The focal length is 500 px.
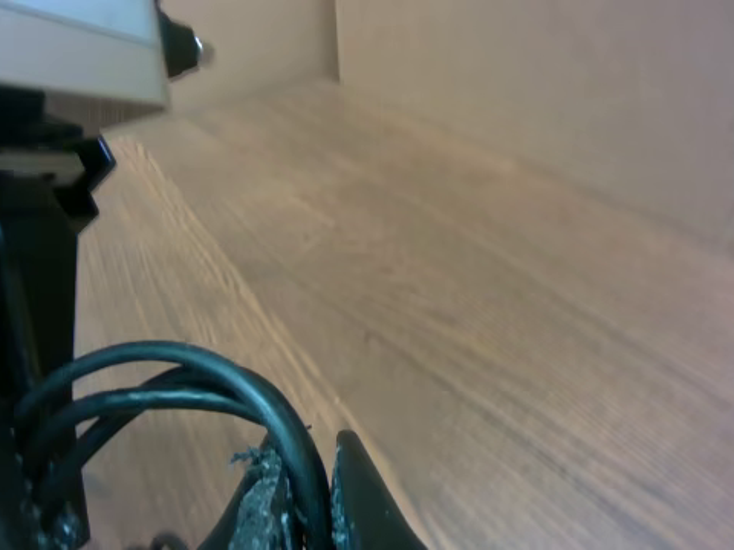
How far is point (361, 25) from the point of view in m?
0.810

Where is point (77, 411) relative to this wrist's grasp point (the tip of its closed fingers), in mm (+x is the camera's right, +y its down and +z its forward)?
(-56, -4, 9)

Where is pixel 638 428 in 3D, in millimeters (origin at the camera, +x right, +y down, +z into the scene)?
(173, 99, 331)

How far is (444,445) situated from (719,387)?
0.192 metres

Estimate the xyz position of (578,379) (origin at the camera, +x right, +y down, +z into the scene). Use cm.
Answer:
(14.9, 7.4, 36.4)

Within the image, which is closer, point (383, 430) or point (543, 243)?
point (383, 430)

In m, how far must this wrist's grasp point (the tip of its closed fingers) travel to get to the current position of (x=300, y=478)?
0.022

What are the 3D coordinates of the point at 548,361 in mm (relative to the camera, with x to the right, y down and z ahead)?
(133, 64, 378)

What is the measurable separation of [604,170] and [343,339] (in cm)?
34.5

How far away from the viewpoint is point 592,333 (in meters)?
0.397

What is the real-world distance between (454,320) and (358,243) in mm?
144

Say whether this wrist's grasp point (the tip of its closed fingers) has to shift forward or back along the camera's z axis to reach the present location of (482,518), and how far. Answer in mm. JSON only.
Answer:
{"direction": "forward", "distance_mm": 196}

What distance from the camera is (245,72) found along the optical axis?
90.6cm

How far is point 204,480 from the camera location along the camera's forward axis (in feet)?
1.038

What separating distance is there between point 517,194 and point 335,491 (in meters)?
0.536

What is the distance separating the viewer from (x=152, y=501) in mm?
305

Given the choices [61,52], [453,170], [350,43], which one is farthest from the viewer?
[350,43]

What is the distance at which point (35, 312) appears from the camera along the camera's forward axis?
0.348 feet

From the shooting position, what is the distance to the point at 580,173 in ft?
1.872

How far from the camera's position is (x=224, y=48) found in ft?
2.835

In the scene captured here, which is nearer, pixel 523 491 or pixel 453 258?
pixel 523 491

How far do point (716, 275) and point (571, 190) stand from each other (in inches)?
6.72

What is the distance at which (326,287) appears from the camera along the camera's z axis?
1.514 ft

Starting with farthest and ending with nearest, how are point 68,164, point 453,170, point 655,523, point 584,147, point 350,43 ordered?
point 350,43, point 453,170, point 584,147, point 655,523, point 68,164

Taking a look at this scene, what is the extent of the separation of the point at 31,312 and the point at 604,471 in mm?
319

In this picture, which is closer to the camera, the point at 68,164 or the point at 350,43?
the point at 68,164

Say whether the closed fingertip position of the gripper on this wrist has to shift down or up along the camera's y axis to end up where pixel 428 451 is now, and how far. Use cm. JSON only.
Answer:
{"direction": "down", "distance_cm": 8.0}
